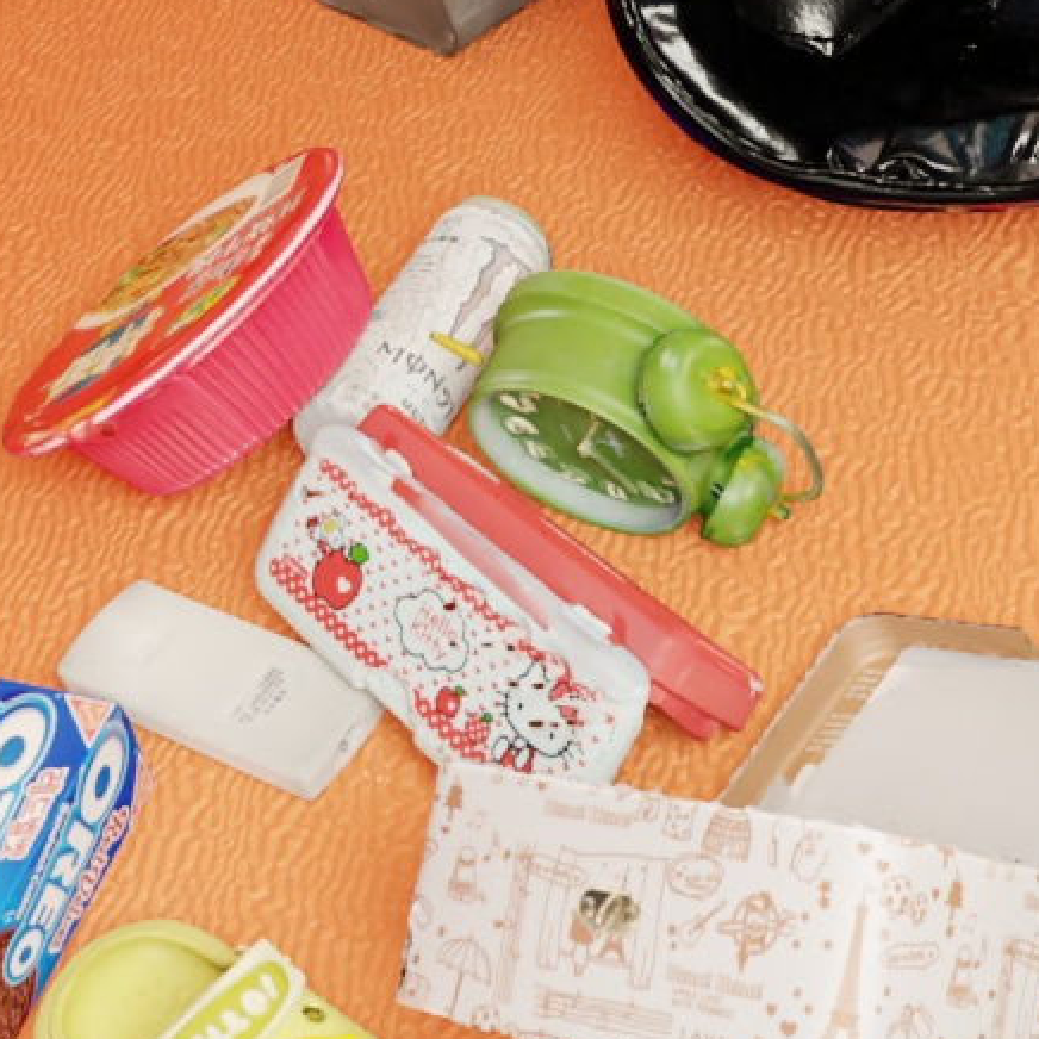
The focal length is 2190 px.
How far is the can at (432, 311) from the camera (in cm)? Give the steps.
Endpoints: (477, 196), (301, 449)
Actual size ≈ 13.8 cm
Apparent size = √((477 − 301)² + (449 − 196)²) = 308 px
Depth = focal length × actual size ÷ apparent size = 2190 × 13.8 ÷ 308 = 98.1 cm
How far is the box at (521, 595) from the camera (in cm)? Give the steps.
Endpoints: (319, 431), (717, 733)
Actual size ≈ 19.3 cm
Apparent size = √((717 − 319)² + (733 − 431)²) = 500 px
Depth = focal length × actual size ÷ apparent size = 2190 × 19.3 ÷ 500 = 84.5 cm
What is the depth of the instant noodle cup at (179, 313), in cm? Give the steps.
Endpoints: (6, 451), (338, 152)
Actual size ≈ 19.5 cm
Apparent size = √((338 − 6)² + (451 − 152)²) = 447 px
Depth = focal length × actual size ÷ apparent size = 2190 × 19.5 ÷ 447 = 95.5 cm
